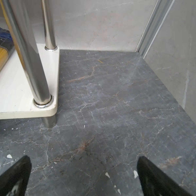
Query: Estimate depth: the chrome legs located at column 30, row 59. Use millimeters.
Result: I'd say 105 mm.
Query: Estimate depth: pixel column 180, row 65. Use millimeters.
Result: I'd say 378 mm.
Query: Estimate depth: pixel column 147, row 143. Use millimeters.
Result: I'd say 229 mm.
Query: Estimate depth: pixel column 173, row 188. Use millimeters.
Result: I'd say 66 mm.
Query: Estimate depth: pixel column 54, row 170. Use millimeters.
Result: I'd say 167 mm.
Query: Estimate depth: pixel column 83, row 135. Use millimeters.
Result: I'd say 211 mm.
